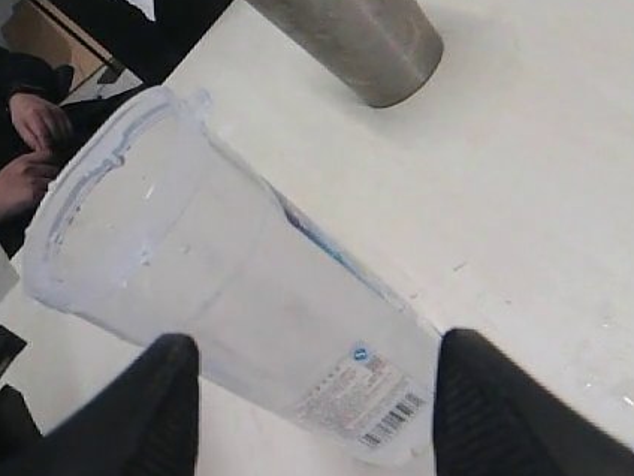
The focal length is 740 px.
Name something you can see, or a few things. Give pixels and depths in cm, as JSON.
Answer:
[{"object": "container", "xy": [222, 273], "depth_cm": 22.7}]

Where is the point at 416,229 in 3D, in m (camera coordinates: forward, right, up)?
(0.378, 0.051, 0.004)

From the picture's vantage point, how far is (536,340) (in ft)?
0.980

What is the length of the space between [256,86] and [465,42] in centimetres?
20.8

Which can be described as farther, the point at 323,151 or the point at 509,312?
the point at 323,151

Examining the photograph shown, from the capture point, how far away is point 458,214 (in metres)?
0.364

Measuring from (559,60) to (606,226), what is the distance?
0.110 m

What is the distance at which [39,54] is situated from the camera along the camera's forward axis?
2.918 metres

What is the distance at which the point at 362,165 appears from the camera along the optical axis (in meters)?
0.439

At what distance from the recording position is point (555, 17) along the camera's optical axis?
1.298ft

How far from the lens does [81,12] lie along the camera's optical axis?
2.635ft

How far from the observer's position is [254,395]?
0.266m

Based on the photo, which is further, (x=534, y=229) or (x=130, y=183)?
(x=534, y=229)

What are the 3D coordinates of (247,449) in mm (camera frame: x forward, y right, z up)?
(375, -35, -106)

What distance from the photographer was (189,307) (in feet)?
0.756

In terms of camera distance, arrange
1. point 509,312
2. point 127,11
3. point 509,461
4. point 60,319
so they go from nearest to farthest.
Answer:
1. point 509,461
2. point 509,312
3. point 60,319
4. point 127,11

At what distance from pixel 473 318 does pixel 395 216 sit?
8.7cm

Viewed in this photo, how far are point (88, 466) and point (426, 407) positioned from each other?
0.228 metres
